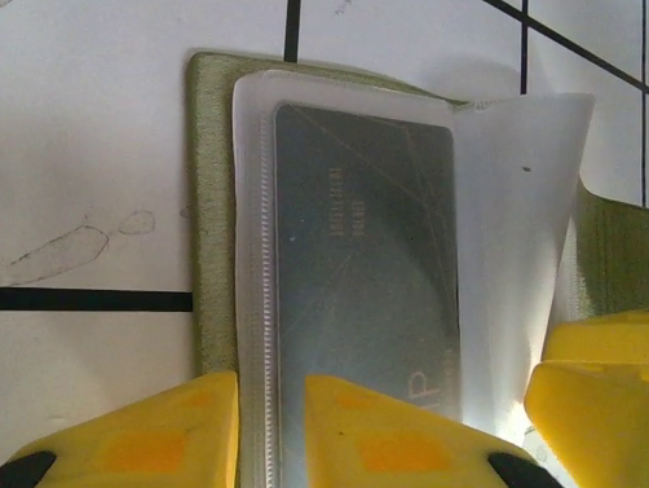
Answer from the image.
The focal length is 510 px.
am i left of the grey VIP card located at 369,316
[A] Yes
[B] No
[A] Yes

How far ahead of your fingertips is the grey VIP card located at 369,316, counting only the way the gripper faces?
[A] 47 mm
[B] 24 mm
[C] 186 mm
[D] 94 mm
[B] 24 mm

